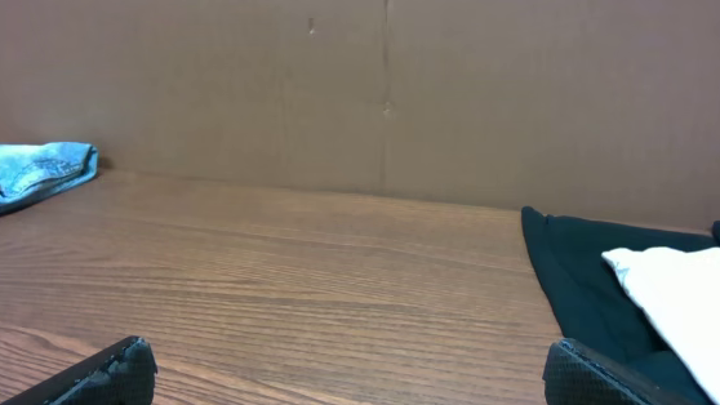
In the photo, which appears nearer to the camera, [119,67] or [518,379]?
[518,379]

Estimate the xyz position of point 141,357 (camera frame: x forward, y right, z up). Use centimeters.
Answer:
(8.8, -4.7, -3.4)

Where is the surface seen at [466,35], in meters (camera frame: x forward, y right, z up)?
(0.529, 0.133, 0.209)

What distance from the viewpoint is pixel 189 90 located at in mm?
637

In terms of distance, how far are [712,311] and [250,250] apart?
44.8cm

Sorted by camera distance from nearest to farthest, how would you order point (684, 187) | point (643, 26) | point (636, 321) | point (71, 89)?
point (636, 321), point (643, 26), point (684, 187), point (71, 89)

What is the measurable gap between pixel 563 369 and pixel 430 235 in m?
0.454

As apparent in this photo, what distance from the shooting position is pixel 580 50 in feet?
1.680

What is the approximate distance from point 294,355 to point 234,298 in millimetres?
103

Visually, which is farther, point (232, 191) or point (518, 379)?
point (232, 191)

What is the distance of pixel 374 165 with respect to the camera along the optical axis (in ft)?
2.079

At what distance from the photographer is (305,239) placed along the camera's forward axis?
524mm

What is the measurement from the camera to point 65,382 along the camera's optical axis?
0.221 feet

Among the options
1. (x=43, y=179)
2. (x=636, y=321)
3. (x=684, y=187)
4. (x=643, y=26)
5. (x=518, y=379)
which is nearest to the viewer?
(x=518, y=379)

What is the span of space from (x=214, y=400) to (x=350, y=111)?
0.418 meters

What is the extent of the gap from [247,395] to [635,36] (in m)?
0.559

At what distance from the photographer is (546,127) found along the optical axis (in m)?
0.559

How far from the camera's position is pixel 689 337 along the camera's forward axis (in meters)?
0.322

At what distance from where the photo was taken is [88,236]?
52.2 centimetres

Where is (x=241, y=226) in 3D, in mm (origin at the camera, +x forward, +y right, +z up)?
(555, -158, -32)

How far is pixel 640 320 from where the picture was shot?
37.4 cm

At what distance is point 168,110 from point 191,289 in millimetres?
361

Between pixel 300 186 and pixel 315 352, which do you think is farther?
pixel 300 186
